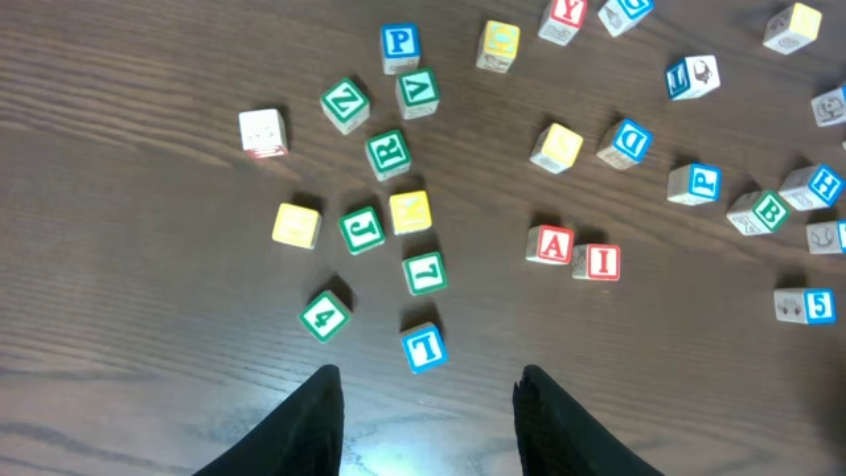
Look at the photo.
Input: Is the yellow block seen at (410, 204) less broad than 20 millimetres? Write 1 for yes and 0 for no.
Output: 0
Input: To get the red-edged block seen at (550, 238) over to the yellow block seen at (410, 204), would it have to go right or left in the image?
Output: left
